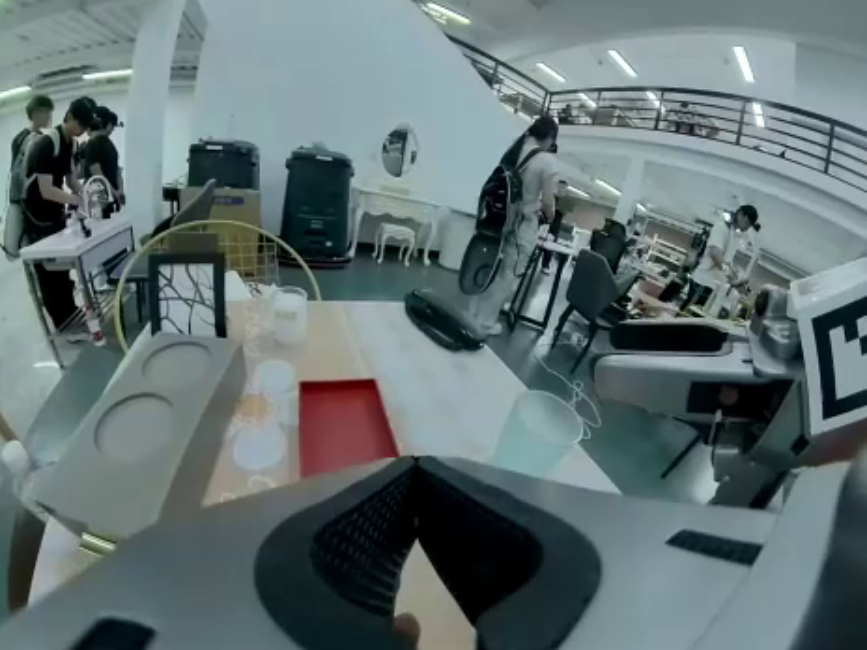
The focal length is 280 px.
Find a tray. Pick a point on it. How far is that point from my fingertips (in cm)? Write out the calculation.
Where the fingertips would meet: at (431, 450), depth: about 11.0 cm
Tray: at (344, 426), depth: about 31.4 cm
Ahead = object depth - fingertip depth = 31.4 - 11.0 = 20.4 cm
Right of the fingertips: about -8.6 cm
Down from the fingertips: about 7.1 cm
Total distance = sqrt(ahead^2 + right^2 + down^2) = sqrt(20.4^2 + (-8.6)^2 + 7.1^2) = 23.2 cm
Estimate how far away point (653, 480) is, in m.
1.085
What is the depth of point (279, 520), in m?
0.062
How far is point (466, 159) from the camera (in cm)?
318.6
